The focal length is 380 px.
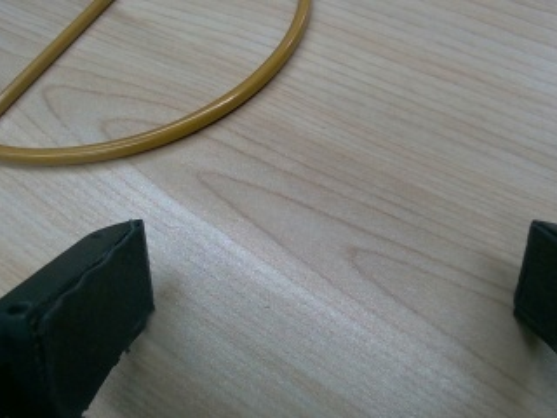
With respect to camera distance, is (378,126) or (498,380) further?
(378,126)

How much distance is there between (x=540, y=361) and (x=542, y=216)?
0.04 meters

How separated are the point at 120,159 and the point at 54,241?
33mm

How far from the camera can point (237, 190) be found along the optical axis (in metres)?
0.12

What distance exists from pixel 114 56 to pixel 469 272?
152mm

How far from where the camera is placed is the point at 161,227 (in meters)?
0.12

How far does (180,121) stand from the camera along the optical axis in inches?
5.16

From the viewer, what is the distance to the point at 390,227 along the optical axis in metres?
0.11

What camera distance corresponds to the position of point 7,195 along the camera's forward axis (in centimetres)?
12.6

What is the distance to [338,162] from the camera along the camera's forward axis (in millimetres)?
125

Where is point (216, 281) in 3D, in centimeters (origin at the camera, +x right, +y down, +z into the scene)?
(-1.7, 2.1, 11.0)

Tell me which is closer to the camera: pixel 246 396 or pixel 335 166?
pixel 246 396

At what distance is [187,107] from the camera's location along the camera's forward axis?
14.0 centimetres

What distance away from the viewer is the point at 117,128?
13.7cm

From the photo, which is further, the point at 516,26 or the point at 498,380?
the point at 516,26

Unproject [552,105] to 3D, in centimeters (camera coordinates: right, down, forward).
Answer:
(9.9, -3.8, 13.1)

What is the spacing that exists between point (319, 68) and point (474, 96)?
5.9cm

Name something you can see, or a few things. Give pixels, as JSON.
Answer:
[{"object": "ring", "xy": [129, 141]}]
